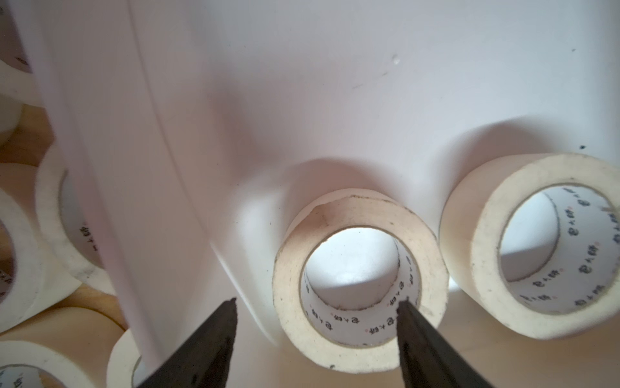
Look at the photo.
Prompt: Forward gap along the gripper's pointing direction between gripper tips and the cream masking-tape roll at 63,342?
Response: 3.1 centimeters.

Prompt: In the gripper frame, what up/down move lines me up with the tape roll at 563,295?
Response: Down: 4.5 centimeters.

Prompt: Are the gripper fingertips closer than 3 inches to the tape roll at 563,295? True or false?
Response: False.

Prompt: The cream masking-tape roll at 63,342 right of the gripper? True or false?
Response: False.

